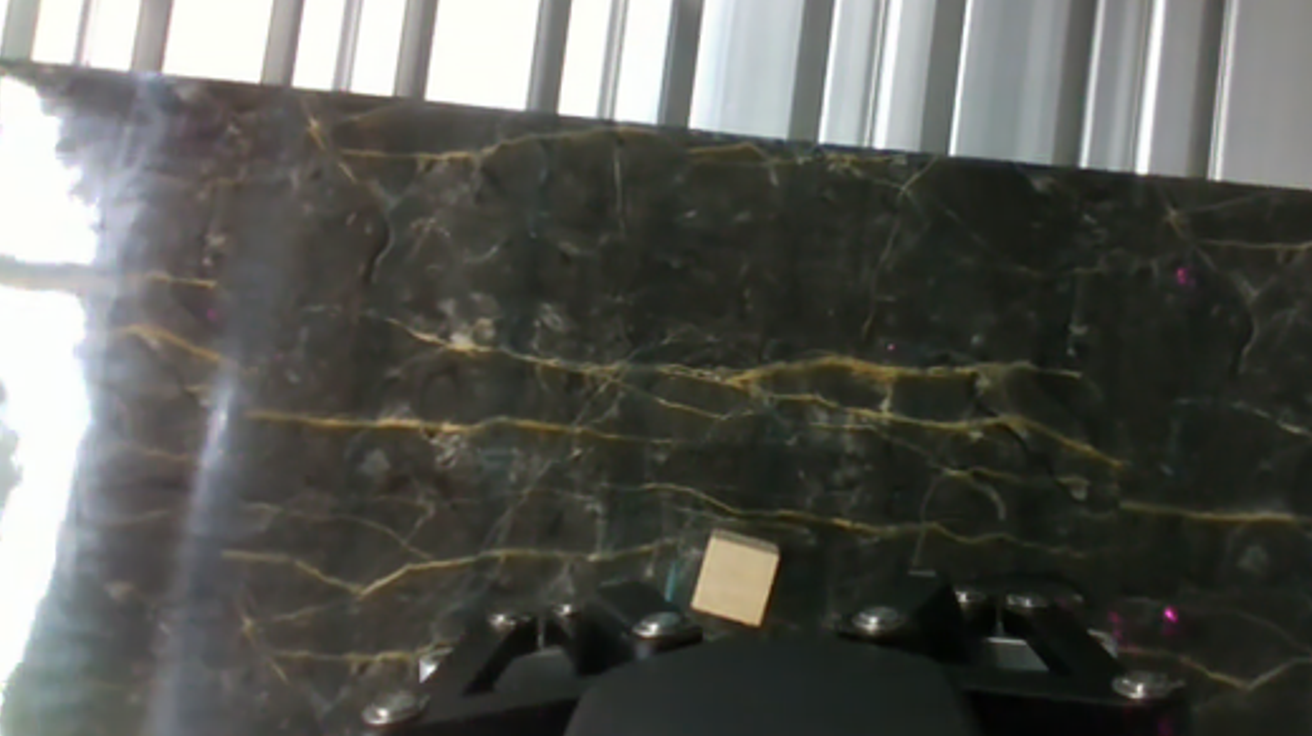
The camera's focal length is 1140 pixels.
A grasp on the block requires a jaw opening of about 2.1 centimetres.
